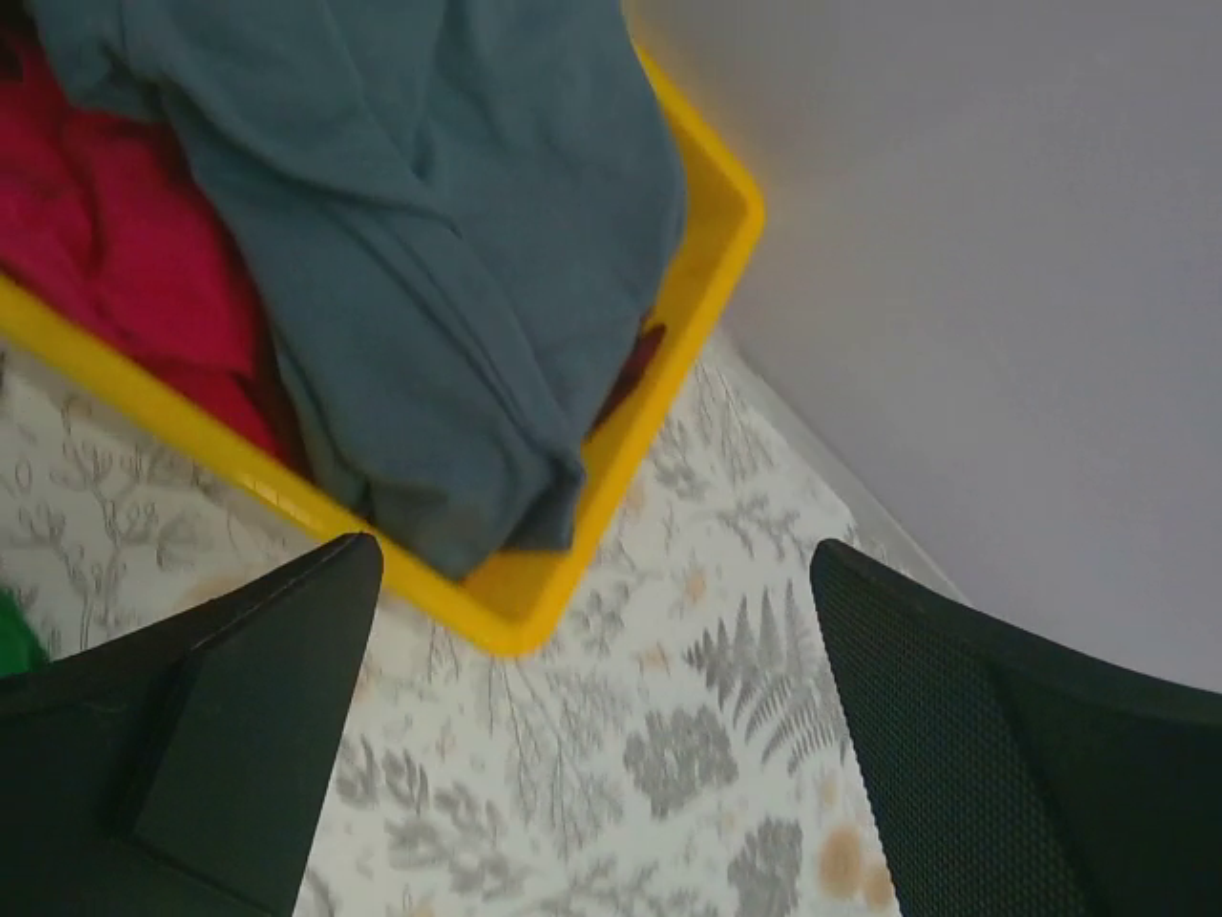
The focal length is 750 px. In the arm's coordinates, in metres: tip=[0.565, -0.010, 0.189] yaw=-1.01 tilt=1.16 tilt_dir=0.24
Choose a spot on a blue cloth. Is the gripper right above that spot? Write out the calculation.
Blue cloth: pixel (443, 180)
Spot straight below the gripper: (393, 571)
Offset right in the picture ≈ 0.001 m
Offset up in the picture ≈ 0.123 m
Picture right, in the arm's axes = (cos(yaw), sin(yaw)) = (cos(-1.01), sin(-1.01)) = (0.532, -0.847)
Picture up, in the arm's axes = (-sin(yaw), cos(yaw)) = (0.847, 0.532)
Move = offset right × picture right + offset up × picture up = 0.001 × (0.532, -0.847) + 0.123 × (0.847, 0.532) = (0.105, 0.065) m
Goal = tip + move = (0.565, -0.010) + (0.105, 0.065) = (0.670, 0.055) m
Distance to move = √(0.105² + 0.065²) = 0.123 m
Lined up (within 0.02 m)? 0.123 ≥ 0.02, so no
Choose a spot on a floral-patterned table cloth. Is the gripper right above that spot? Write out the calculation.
Floral-patterned table cloth: pixel (652, 768)
Spot straight below the gripper: (393, 571)
Offset right in the picture ≈ 0.157 m
Offset up in the picture ≈ -0.088 m
Picture right, in the arm's axes = (cos(yaw), sin(yaw)) = (cos(-1.01), sin(-1.01)) = (0.532, -0.847)
Picture up, in the arm's axes = (-sin(yaw), cos(yaw)) = (0.847, 0.532)
Move = offset right × picture right + offset up × picture up = 0.157 × (0.532, -0.847) + (-0.088) × (0.847, 0.532) = (0.009, -0.180) m
Goal = tip + move = (0.565, -0.010) + (0.009, -0.180) = (0.574, -0.190) m
Distance to move = √(0.009² + (-0.180)²) = 0.180 m
Lined up (within 0.02 m)? 0.180 ≥ 0.02, so no
